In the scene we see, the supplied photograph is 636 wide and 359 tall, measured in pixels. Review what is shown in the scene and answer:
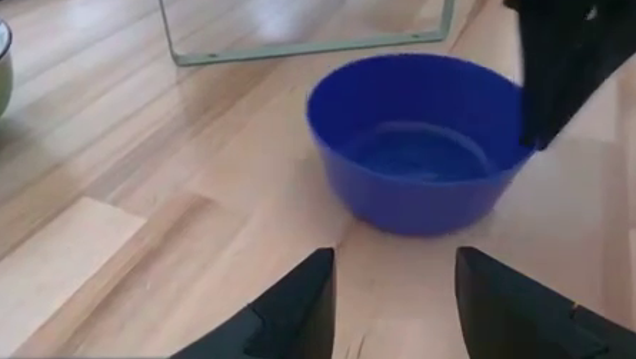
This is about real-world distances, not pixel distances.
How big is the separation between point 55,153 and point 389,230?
193mm

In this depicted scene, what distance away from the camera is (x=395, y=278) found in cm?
21.0

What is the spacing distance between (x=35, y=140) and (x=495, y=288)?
0.285 m

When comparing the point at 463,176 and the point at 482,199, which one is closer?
the point at 482,199

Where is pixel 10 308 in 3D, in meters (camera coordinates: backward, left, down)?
(-0.198, 0.126, 0.053)

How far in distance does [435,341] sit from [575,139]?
187mm

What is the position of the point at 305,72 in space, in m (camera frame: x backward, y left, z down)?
(-0.349, 0.009, -0.080)

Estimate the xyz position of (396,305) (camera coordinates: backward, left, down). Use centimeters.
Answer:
(-19.9, -3.5, 5.5)

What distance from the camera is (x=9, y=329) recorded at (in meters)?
0.191

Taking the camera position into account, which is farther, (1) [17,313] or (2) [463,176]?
(2) [463,176]

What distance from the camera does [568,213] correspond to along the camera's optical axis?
24.2 centimetres

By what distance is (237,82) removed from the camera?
13.24 inches

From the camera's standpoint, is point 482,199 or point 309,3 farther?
point 309,3

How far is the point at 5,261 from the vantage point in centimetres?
21.6

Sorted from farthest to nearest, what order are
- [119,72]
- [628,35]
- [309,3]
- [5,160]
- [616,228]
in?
1. [309,3]
2. [119,72]
3. [5,160]
4. [616,228]
5. [628,35]

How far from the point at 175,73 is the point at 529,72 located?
243 mm

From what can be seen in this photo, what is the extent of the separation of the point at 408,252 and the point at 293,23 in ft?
0.872

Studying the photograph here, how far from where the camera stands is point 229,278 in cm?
21.0

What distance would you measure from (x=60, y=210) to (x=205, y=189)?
0.070m

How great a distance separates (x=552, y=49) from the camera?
20.0cm

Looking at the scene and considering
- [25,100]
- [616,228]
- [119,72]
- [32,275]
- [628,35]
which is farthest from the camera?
[119,72]

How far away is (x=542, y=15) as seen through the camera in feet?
0.662

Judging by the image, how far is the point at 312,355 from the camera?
0.077 metres
